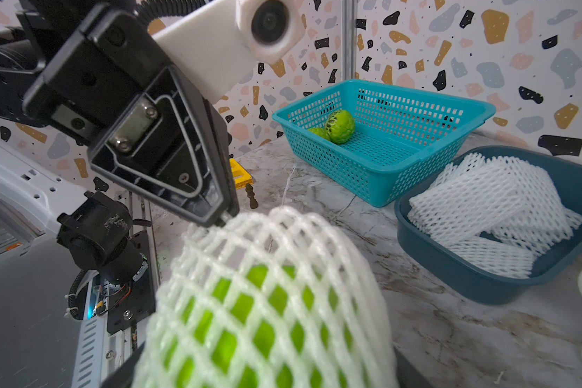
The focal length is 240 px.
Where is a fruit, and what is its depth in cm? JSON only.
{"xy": [339, 125], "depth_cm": 55.4}
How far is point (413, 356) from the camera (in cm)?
25.7
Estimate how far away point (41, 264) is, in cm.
51.5
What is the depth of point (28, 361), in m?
0.35
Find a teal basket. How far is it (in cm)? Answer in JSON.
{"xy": [413, 129], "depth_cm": 51.5}
